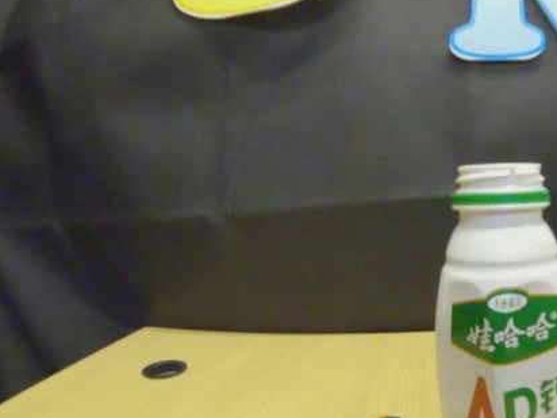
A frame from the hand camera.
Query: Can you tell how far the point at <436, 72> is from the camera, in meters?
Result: Approximately 0.48 meters
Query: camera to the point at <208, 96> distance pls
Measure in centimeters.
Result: Approximately 58 centimeters
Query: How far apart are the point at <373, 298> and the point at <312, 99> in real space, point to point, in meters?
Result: Approximately 0.29 meters
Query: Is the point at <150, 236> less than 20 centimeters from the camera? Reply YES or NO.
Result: NO
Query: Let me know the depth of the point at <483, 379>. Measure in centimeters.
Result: Approximately 13 centimeters
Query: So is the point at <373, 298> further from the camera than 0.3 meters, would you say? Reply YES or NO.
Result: YES
